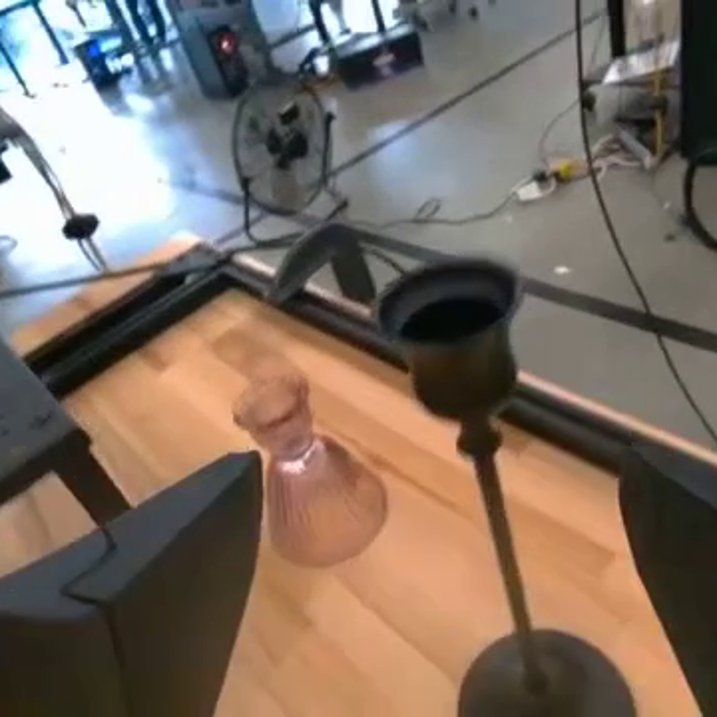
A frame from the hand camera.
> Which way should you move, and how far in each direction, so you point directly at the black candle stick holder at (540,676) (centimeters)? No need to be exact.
Aiming the tool tip at the black candle stick holder at (540,676) without moving forward requires 5 cm right and 14 cm down.
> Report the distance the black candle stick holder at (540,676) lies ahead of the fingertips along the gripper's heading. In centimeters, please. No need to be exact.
Depth-wise, along the approach, the black candle stick holder at (540,676) lies in front of the fingers by 9 cm.
